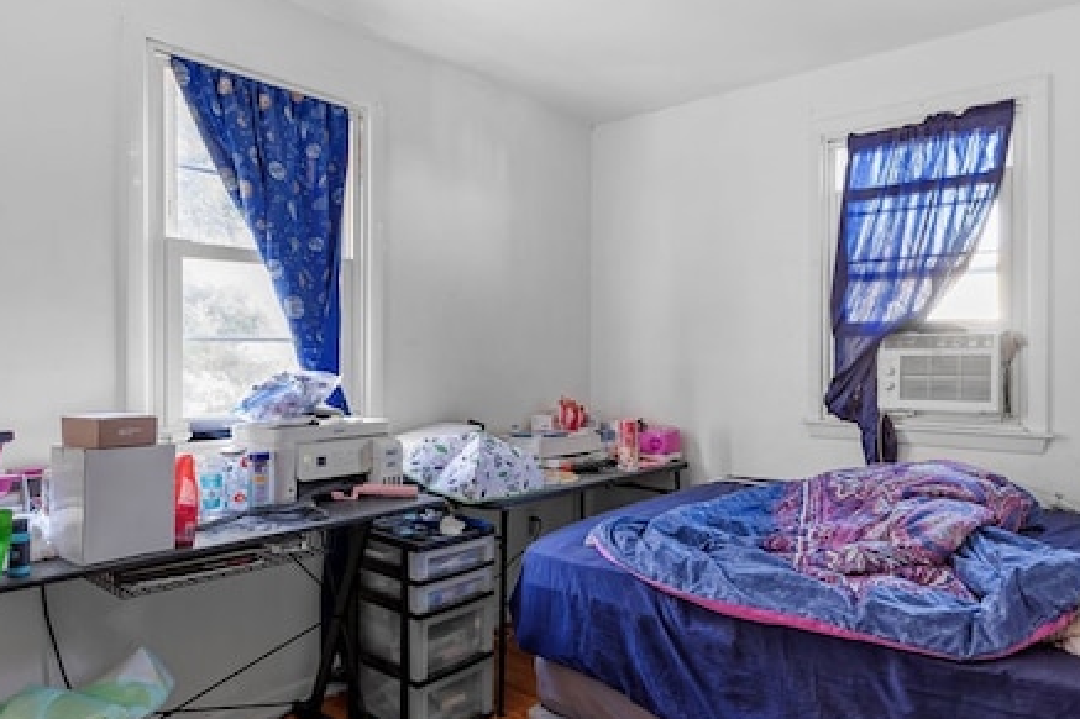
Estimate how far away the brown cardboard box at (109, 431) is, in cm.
180.2
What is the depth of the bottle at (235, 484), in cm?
224.0
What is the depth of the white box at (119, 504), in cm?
178.8
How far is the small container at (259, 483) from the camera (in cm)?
228.1
